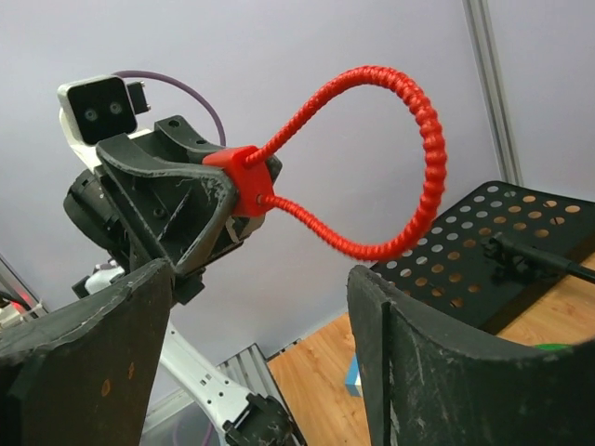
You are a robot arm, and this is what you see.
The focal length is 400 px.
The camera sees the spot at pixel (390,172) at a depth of 88 centimeters.
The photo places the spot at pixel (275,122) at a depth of 75 centimeters.
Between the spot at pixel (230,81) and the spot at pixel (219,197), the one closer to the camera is the spot at pixel (219,197).
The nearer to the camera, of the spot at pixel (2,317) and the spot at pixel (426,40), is the spot at pixel (2,317).
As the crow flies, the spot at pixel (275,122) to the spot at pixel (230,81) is 11 centimeters.
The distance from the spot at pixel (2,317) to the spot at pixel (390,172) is 79 centimeters.
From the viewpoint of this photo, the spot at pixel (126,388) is 10 centimeters away.
